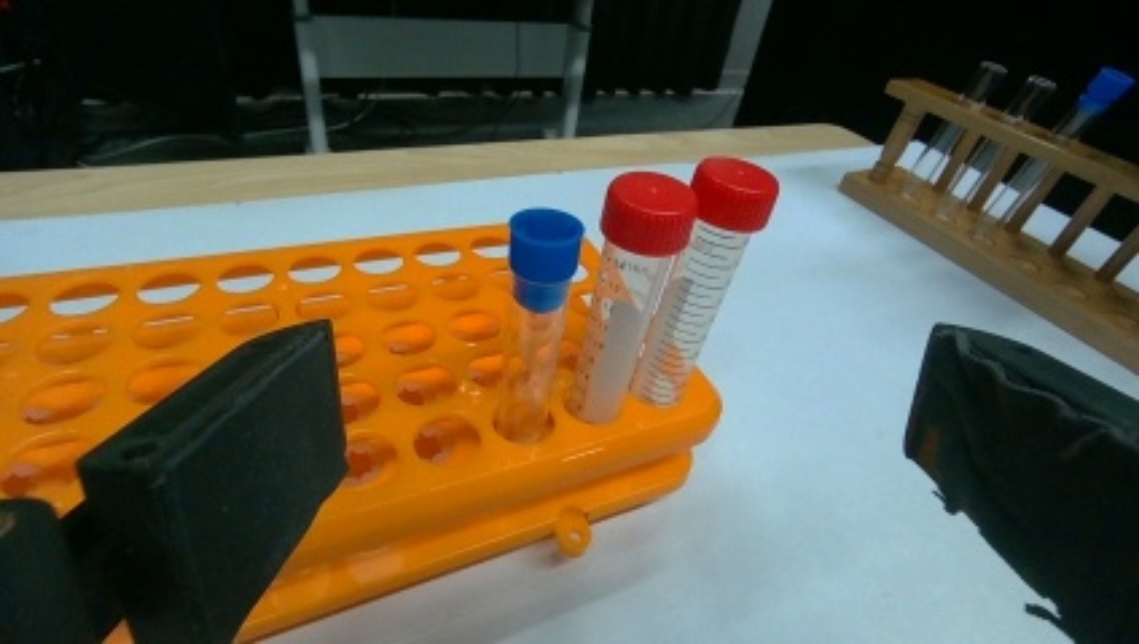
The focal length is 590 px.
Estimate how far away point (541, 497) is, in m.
0.172
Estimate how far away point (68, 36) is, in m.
1.452
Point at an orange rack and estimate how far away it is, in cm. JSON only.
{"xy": [452, 495], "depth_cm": 15.0}
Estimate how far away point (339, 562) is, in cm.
15.1
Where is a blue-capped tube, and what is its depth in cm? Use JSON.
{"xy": [546, 232], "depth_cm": 12.7}
